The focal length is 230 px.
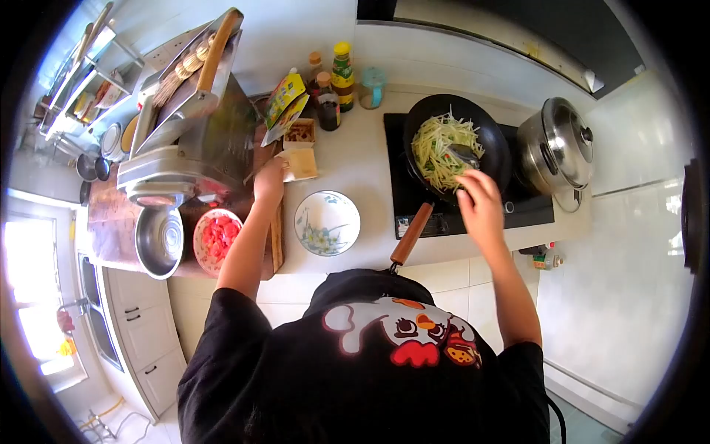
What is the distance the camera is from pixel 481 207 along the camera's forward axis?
1.069 ft

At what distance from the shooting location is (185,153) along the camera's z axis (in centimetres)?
30.0

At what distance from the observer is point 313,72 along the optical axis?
50.7 centimetres

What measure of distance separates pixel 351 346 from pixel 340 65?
22.69 inches

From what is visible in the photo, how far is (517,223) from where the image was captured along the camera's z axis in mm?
761

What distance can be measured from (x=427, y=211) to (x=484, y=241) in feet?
0.570

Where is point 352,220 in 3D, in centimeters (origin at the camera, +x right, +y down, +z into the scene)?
(-0.1, 0.8, 62.1)

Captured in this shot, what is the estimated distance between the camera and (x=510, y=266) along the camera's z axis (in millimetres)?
307

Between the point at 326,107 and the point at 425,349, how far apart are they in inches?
22.75

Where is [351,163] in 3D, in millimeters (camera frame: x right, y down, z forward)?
(-7, -163, 674)

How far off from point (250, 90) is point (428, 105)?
1.862 feet

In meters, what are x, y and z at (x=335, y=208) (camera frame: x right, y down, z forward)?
(-0.050, -0.024, 0.647)

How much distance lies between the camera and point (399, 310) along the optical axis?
0.247 m

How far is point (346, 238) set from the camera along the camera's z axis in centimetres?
63.2

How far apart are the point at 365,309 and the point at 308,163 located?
0.463 meters

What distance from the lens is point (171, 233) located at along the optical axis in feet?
1.879

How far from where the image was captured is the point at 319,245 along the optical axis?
0.627m
